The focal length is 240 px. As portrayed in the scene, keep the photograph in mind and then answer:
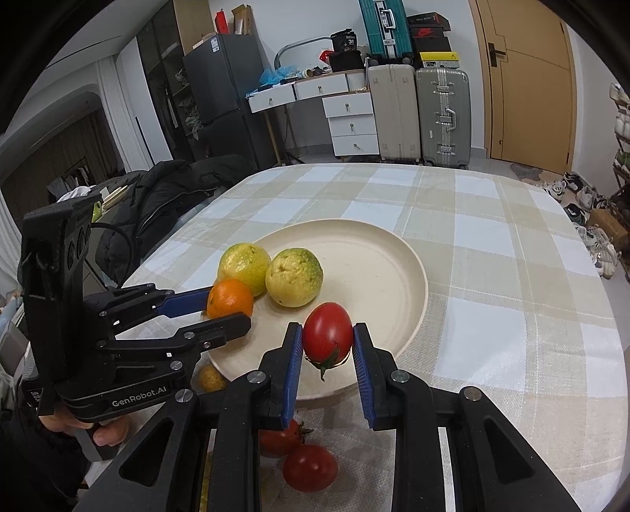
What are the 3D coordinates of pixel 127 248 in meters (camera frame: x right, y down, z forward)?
(-0.631, -0.080, 0.575)

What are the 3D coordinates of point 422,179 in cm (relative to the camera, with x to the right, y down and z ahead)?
(16.3, -16.1, 36.7)

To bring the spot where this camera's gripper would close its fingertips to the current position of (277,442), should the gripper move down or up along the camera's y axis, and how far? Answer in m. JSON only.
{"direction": "down", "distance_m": 0.059}

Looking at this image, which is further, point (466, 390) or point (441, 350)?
point (441, 350)

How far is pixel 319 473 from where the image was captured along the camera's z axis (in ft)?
0.308

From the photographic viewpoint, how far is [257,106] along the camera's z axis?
1678 millimetres

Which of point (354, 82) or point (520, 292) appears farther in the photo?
point (354, 82)

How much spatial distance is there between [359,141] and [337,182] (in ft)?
4.815

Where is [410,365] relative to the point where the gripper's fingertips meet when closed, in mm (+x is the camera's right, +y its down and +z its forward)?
(58, 28, 25)

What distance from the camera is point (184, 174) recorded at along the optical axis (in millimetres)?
744

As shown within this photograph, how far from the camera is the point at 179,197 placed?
0.705m

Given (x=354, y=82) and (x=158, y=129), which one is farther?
(x=158, y=129)

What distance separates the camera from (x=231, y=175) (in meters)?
0.871

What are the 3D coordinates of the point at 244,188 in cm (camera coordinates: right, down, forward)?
(-18.7, -19.5, 50.6)

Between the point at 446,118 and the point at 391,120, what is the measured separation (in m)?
0.387

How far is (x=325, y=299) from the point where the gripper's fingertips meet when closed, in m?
0.083

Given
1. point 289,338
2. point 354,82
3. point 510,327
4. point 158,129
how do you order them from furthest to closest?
point 158,129
point 354,82
point 510,327
point 289,338

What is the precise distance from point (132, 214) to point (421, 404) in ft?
2.853

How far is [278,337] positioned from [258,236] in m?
0.179

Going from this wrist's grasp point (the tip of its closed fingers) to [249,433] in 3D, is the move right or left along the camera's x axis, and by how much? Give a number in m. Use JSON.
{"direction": "left", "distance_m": 0.022}

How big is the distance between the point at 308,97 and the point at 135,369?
196.0 cm

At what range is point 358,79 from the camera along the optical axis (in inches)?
50.61

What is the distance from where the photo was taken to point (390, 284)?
0.676 feet

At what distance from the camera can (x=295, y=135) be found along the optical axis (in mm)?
2255

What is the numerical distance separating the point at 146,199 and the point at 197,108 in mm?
2194

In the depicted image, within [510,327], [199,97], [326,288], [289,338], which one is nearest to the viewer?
[289,338]

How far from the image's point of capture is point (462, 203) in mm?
293
